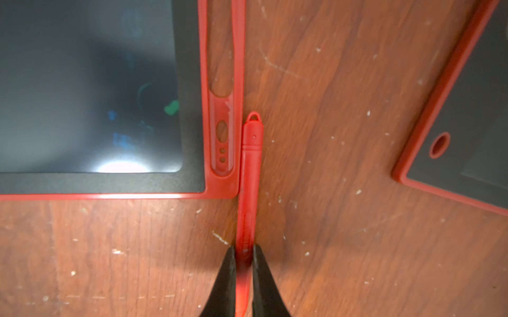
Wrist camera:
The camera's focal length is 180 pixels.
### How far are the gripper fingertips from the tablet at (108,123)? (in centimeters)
8.7 centimeters, roughly.

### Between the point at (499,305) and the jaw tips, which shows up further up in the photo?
In the photo, the jaw tips appear further up.

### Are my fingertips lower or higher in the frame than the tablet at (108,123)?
In the frame, the fingertips appear lower than the tablet at (108,123).

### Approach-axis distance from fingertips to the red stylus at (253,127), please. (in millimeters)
Something like 8 millimeters.

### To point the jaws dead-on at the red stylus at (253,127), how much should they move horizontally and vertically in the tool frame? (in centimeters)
Go 0.1 centimeters right and 6.5 centimeters up.

